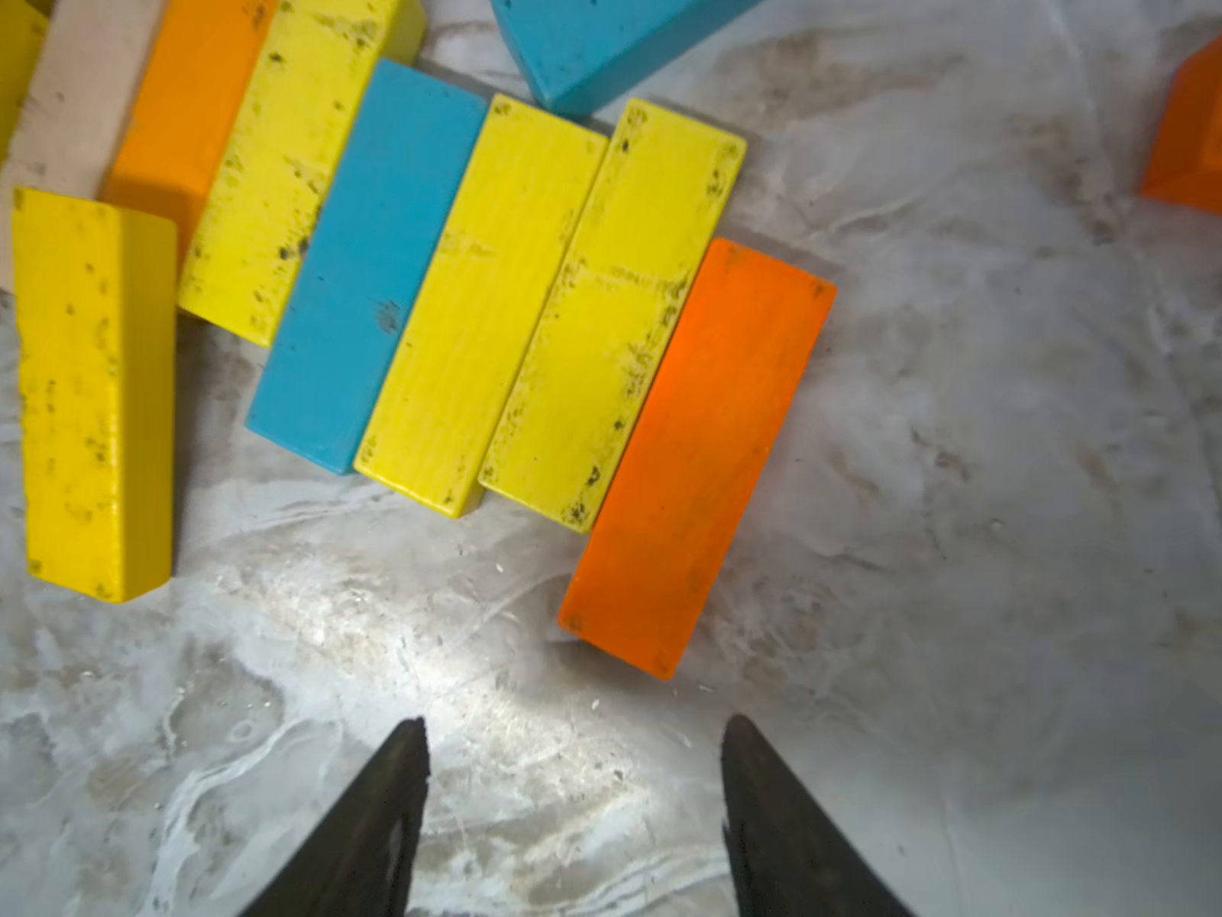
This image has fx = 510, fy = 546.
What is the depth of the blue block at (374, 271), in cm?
12.8
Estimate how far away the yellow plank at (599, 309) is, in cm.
11.6
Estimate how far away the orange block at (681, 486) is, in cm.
10.8
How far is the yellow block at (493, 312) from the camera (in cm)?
12.1
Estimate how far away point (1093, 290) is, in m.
0.116
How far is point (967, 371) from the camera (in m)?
0.120
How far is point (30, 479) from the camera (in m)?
0.128
